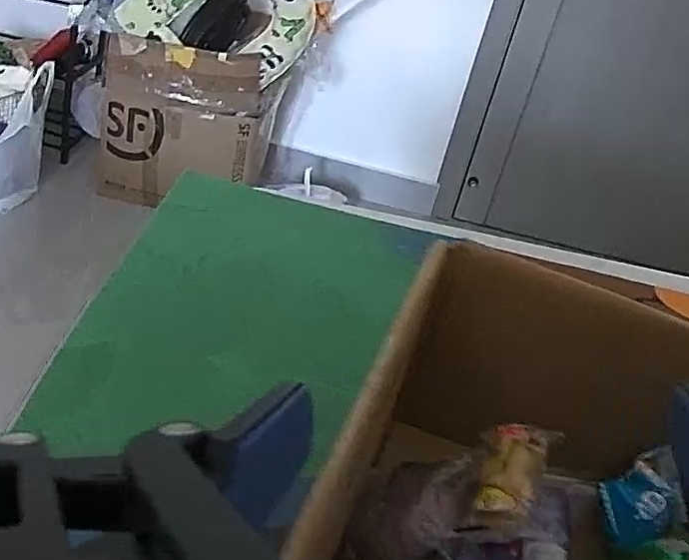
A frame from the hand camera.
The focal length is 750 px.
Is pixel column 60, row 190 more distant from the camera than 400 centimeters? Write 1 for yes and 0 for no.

0

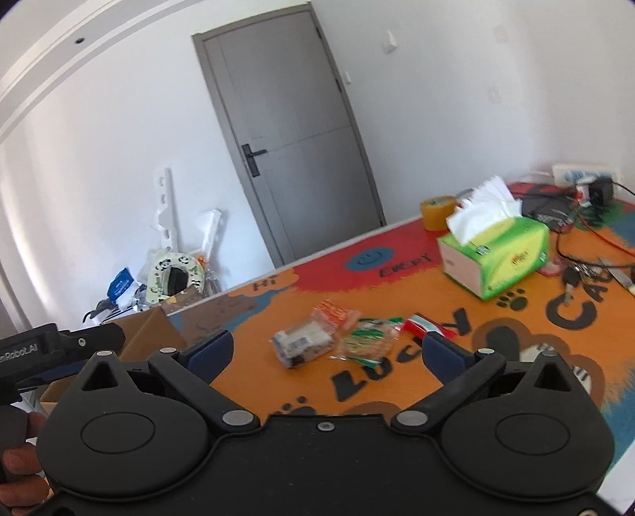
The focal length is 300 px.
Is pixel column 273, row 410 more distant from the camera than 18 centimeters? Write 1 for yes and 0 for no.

1

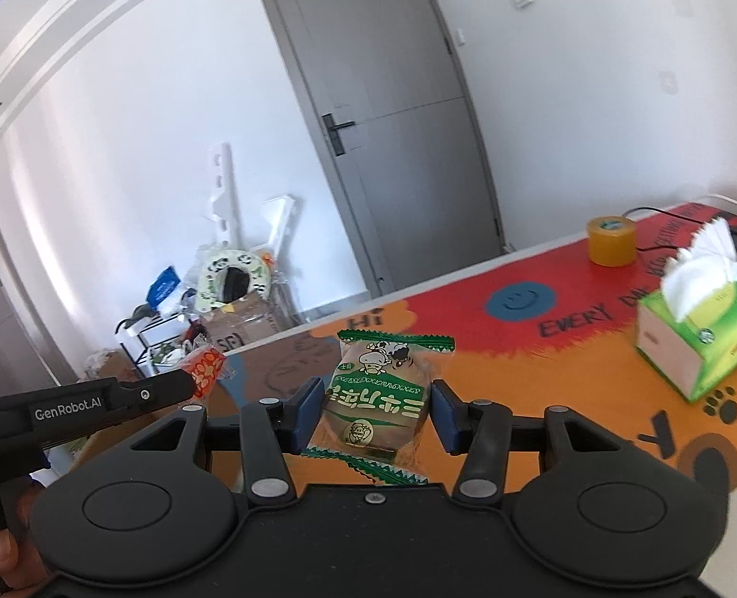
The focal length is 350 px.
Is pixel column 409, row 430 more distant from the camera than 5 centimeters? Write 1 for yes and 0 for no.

1

